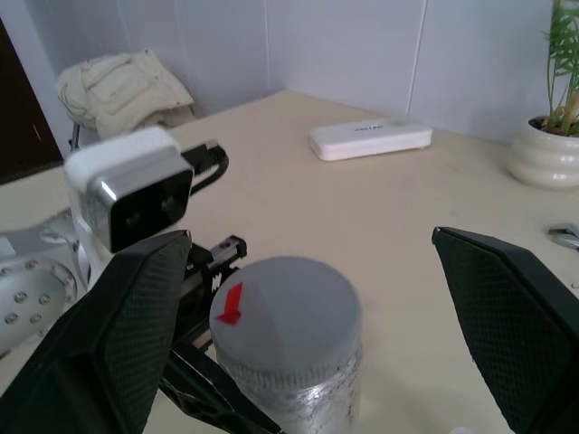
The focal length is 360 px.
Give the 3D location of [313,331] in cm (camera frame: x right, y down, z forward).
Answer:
(1.1, 4.6, 14.0)

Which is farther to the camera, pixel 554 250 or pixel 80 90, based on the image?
pixel 80 90

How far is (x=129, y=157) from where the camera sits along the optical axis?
5.42 inches

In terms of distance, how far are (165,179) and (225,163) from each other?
6.4 centimetres

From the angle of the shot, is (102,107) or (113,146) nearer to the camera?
(113,146)

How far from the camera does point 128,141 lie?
143mm

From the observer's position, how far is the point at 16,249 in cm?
18.8

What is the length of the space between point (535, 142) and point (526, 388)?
51.7 cm

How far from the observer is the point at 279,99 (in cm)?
85.0

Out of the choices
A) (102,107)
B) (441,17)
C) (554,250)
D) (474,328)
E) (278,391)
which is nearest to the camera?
(474,328)

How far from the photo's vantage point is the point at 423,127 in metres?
0.609

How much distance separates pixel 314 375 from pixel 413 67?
2.238 feet

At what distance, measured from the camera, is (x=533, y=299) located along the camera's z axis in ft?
0.209

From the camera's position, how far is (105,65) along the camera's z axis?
113.0cm

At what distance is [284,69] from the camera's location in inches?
35.22

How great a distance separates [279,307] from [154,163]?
0.077 m

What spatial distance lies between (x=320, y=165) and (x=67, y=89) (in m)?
1.033

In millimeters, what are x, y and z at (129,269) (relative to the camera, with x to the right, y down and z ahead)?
(-30, 11, 70)

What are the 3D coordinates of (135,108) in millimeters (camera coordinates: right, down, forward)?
(-453, -314, 1084)

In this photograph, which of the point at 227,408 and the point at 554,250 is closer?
the point at 227,408

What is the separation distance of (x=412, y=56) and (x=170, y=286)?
28.00 inches

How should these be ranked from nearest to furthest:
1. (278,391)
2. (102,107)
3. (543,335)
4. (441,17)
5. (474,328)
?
(543,335)
(474,328)
(278,391)
(441,17)
(102,107)

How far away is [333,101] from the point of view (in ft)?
2.716
